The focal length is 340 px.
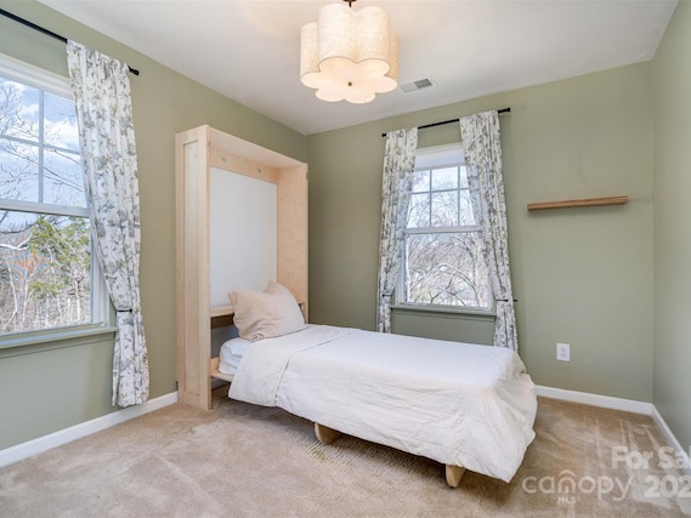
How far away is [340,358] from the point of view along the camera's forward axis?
214 cm

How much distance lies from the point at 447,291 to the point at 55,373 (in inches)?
118

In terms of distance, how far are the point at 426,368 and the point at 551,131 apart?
2.26m

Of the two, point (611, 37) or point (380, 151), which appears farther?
point (380, 151)

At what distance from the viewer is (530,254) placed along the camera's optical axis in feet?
9.55

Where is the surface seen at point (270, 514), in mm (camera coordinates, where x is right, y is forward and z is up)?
(-330, 1515, -1124)

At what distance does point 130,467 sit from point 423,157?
3264mm

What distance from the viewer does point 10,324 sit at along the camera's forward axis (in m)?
1.96

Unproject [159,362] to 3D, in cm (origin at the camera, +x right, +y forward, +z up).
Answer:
(-141, 263, -78)

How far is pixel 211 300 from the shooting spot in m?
3.00

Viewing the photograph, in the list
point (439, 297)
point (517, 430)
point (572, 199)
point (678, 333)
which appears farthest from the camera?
point (439, 297)

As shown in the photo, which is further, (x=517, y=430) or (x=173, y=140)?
(x=173, y=140)

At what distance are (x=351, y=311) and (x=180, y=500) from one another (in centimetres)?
241

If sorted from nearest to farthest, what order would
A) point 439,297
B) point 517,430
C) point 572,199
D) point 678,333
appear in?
point 517,430 → point 678,333 → point 572,199 → point 439,297

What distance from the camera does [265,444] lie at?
6.97 feet

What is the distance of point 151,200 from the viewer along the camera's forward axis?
102 inches

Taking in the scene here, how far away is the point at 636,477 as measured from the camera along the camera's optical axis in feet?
5.82

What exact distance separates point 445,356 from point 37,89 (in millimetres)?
2974

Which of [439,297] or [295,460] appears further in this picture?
[439,297]

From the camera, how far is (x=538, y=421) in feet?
7.89

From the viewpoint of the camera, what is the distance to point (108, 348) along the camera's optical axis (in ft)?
7.60

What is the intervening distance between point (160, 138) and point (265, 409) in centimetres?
223

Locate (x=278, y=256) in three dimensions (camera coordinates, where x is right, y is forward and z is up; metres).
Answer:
(-0.71, 3.68, 0.03)
